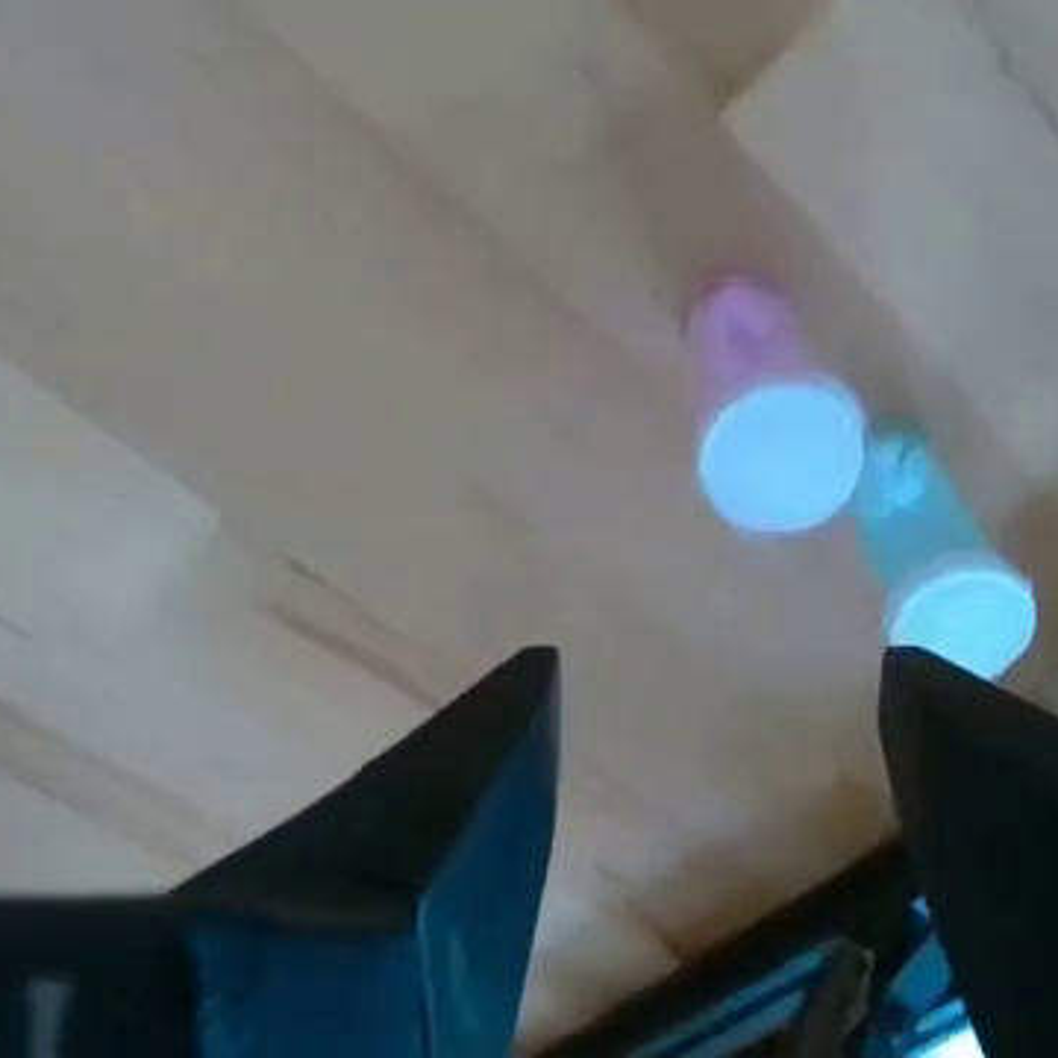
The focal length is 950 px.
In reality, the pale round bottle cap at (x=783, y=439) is 1.1 inches wide.
